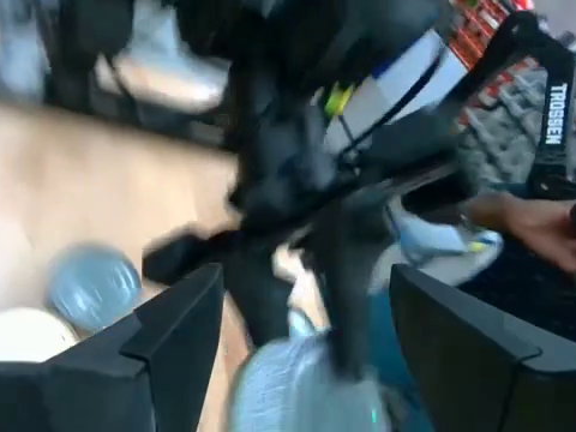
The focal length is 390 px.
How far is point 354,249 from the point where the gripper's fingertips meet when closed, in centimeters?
7.9

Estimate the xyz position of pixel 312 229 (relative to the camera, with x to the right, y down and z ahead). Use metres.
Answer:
(0.011, 0.007, 0.187)

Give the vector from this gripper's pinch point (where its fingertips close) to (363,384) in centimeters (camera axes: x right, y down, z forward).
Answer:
(2.8, 5.4, 6.2)

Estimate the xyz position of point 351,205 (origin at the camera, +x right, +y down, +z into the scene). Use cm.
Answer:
(2.9, -0.5, 18.2)

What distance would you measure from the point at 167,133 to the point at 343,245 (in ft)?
1.59

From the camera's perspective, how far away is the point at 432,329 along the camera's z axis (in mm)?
84

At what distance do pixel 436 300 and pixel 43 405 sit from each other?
0.07m

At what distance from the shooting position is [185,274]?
22.1cm

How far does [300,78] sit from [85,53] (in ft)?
1.17

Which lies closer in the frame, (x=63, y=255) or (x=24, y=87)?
(x=63, y=255)

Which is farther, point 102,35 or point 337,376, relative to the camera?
point 102,35

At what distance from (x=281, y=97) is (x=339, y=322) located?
0.428 feet

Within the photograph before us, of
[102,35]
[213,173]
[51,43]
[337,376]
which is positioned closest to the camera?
[337,376]

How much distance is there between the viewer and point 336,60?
214 mm

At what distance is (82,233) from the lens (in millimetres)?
424

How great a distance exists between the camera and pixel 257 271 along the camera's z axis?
195 millimetres

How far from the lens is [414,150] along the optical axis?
0.553ft

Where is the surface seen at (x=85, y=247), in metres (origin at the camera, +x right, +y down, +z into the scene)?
(-0.204, 0.032, 0.380)

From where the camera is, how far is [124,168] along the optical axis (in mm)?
512

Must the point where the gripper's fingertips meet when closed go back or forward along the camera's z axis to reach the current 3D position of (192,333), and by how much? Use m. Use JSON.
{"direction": "back", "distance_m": 0.035}

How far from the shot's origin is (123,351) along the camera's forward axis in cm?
6.0

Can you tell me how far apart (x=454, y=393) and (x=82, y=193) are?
18.57 inches

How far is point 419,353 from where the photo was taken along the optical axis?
9.0 cm

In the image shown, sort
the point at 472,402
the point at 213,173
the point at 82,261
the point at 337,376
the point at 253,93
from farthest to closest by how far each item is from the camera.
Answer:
the point at 213,173 → the point at 82,261 → the point at 253,93 → the point at 337,376 → the point at 472,402

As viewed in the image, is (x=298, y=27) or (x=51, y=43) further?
(x=51, y=43)

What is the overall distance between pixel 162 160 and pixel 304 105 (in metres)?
0.39

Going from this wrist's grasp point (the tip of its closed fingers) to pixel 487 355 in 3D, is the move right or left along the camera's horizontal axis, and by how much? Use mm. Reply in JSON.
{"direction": "right", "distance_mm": 29}
